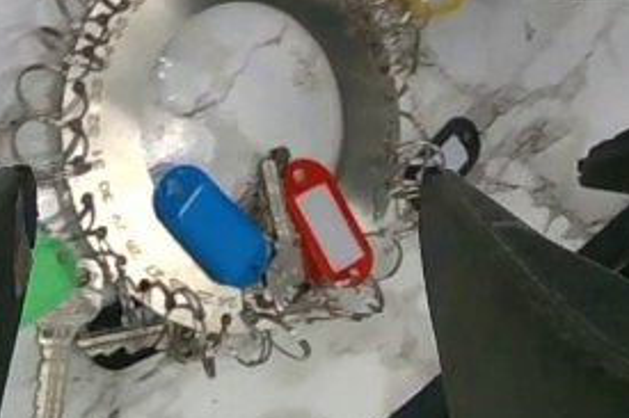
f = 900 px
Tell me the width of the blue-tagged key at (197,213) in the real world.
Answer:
Around 2.2 cm.
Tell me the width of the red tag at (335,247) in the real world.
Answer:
Around 2.2 cm.
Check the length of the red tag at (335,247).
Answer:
Around 4.5 cm.
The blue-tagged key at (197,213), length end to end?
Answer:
Around 4.9 cm.
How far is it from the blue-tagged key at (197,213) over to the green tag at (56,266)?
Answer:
Around 4.8 cm.
